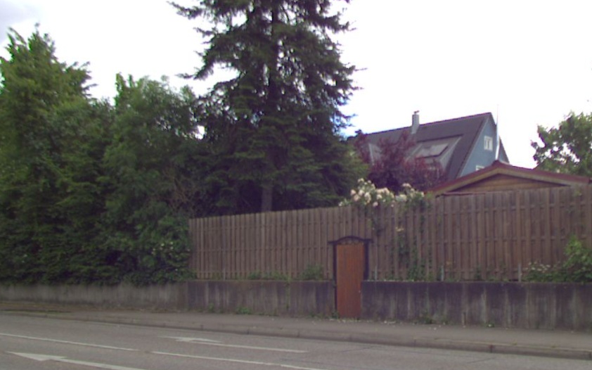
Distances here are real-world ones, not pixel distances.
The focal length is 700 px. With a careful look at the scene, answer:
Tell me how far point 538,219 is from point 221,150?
1100 cm

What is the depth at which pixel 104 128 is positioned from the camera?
964 inches

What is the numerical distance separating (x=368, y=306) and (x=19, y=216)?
638 inches

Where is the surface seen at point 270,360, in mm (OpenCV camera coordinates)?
(-414, 2788, 11331)

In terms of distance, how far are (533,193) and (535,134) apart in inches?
311

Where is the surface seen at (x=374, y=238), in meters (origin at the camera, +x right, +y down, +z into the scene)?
(1.91, 1.26, 16.91)

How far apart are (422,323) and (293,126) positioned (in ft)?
26.1

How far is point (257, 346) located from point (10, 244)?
17954mm

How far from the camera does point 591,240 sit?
512 inches

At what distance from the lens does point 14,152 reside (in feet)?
92.7

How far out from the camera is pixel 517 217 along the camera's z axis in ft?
46.5

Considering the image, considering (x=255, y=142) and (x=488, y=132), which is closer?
(x=255, y=142)

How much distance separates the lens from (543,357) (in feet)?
34.0

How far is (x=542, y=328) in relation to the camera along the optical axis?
43.8ft

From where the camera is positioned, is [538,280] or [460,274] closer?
[538,280]

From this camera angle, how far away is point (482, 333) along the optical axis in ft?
44.2

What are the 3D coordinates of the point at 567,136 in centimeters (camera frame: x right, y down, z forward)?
(821, -143, 2083)

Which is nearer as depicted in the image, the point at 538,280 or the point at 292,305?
the point at 538,280

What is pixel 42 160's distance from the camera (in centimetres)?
2585

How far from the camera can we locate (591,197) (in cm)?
1312

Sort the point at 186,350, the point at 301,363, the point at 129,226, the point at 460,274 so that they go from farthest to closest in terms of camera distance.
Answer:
1. the point at 129,226
2. the point at 460,274
3. the point at 186,350
4. the point at 301,363

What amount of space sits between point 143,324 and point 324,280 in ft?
16.0

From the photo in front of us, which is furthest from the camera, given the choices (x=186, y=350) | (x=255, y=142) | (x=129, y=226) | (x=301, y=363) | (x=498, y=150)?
(x=498, y=150)
